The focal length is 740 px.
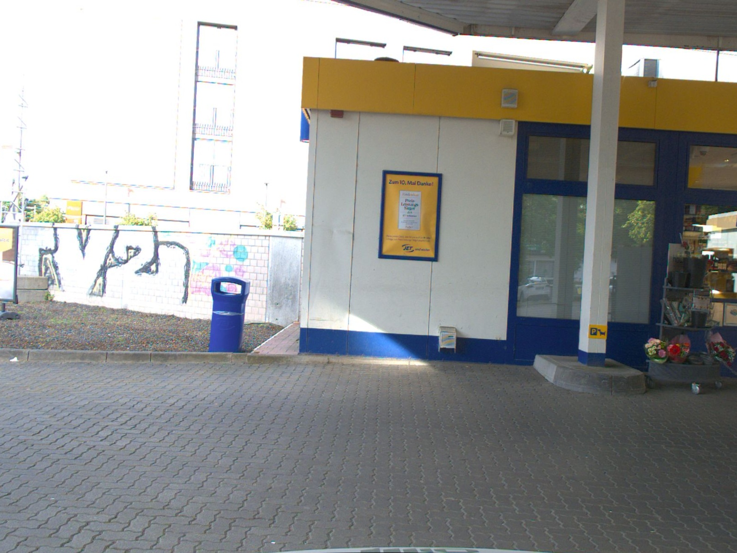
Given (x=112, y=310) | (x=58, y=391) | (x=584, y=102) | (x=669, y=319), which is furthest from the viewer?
(x=112, y=310)

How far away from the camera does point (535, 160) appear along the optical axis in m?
9.26

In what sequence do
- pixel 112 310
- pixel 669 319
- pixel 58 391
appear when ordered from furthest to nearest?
pixel 112 310 → pixel 669 319 → pixel 58 391

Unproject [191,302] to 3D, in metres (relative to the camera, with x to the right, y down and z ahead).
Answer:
(-3.65, 0.51, 15.42)

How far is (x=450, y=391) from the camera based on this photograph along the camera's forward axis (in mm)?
7811

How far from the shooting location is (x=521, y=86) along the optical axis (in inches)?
359

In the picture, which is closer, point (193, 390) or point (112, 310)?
point (193, 390)

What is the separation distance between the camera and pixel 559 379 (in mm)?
8204

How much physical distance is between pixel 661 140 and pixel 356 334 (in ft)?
14.5

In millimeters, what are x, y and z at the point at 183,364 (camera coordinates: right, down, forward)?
(-2289, 1037, 9248)

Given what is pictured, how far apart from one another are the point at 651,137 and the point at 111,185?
3385cm

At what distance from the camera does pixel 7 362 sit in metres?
9.37

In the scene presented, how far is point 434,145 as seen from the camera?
9.22 m

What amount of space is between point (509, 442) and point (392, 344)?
3389 millimetres

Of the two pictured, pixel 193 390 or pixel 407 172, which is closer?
pixel 193 390

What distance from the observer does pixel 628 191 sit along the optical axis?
30.2ft

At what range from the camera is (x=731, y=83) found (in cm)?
907

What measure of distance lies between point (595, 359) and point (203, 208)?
3326 centimetres

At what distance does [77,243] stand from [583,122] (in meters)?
13.1

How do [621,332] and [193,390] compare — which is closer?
[193,390]

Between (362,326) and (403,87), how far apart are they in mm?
2855

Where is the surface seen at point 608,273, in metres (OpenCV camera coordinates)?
(3.01, -0.03, 9.28)

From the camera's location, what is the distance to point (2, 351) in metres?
9.46
